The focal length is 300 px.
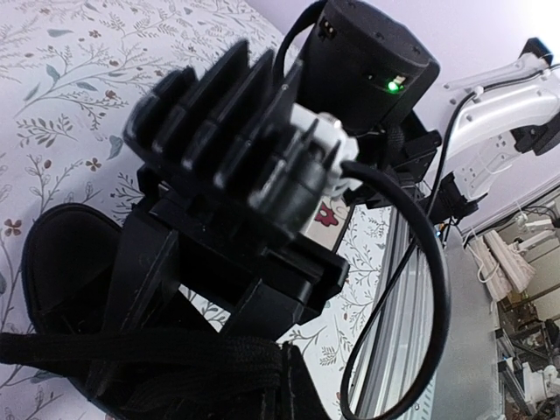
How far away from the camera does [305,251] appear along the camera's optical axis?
0.389 ft

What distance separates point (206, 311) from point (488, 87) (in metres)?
0.297

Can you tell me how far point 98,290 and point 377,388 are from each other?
0.958 ft

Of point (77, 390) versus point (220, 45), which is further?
point (220, 45)

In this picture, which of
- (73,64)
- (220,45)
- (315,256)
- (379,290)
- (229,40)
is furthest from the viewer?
(229,40)

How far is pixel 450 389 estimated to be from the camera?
1.173ft

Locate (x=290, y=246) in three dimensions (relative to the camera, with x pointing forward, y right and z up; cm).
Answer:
(11.9, 0.5, -1.6)

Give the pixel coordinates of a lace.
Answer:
(132, 351)

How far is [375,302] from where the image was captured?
0.346 meters

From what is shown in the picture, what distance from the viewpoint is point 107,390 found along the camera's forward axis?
0.109m

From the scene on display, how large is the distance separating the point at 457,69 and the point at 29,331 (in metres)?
0.822

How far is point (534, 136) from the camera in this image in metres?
0.253

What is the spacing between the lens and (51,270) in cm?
12.2

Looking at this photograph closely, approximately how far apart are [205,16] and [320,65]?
1.490ft

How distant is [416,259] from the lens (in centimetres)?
47.9

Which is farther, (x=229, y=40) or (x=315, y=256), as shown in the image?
(x=229, y=40)

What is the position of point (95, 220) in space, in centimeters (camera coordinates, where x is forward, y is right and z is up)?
(15.1, -10.5, -0.9)

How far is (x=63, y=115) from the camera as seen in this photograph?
20.3 cm
